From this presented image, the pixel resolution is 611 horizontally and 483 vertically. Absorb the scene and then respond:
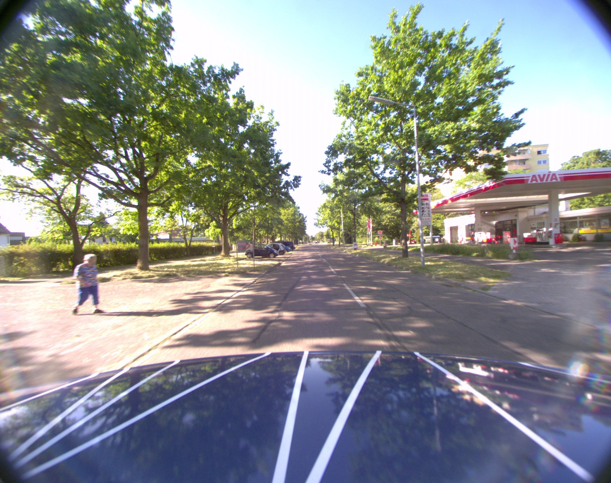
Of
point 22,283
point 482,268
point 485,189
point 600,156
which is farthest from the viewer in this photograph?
point 600,156

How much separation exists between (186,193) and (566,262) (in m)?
22.0

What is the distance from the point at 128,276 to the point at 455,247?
2232cm

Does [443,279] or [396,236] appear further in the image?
[396,236]

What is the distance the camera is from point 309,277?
10.0 m

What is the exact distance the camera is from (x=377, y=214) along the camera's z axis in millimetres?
28556

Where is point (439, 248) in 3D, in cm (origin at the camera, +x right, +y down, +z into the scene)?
(1219, 43, 1962)

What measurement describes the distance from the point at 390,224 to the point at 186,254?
125 feet

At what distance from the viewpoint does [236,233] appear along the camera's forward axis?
51.2 meters

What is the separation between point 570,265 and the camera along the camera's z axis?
9844 millimetres

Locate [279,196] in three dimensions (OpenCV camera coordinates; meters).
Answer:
(-2.88, -4.98, 22.64)

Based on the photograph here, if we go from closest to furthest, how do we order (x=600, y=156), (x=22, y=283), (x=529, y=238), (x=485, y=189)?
(x=22, y=283)
(x=485, y=189)
(x=529, y=238)
(x=600, y=156)

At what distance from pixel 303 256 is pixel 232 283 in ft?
53.9

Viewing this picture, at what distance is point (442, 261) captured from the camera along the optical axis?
43.2ft

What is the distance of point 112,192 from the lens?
12911mm

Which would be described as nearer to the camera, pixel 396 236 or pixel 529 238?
pixel 529 238

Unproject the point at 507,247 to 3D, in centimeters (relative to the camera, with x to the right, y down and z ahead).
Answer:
(1194, 18, 1277)

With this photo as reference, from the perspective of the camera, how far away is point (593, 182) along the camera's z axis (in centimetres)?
1564

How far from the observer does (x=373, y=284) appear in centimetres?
813

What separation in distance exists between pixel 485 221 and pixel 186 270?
124ft

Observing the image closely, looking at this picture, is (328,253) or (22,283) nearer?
(22,283)

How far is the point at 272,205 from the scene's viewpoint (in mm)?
33666

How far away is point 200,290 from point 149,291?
2024 mm
